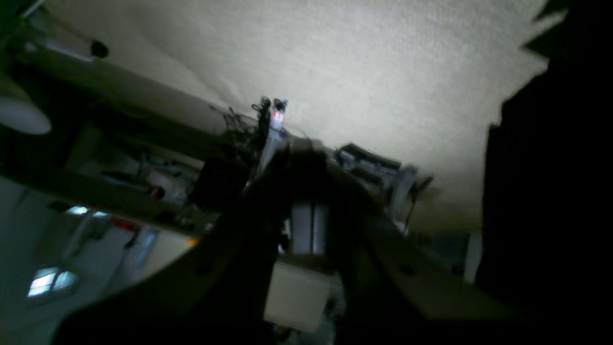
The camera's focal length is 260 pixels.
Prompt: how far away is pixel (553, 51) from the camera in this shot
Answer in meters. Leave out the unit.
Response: 0.631

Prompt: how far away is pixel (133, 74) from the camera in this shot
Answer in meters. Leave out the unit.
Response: 1.302

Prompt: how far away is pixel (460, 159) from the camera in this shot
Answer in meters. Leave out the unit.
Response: 1.201

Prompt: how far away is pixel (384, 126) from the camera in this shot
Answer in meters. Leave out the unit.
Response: 1.136

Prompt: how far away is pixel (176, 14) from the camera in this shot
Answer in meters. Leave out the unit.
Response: 0.880

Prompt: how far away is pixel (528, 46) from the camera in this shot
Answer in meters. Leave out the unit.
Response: 0.652

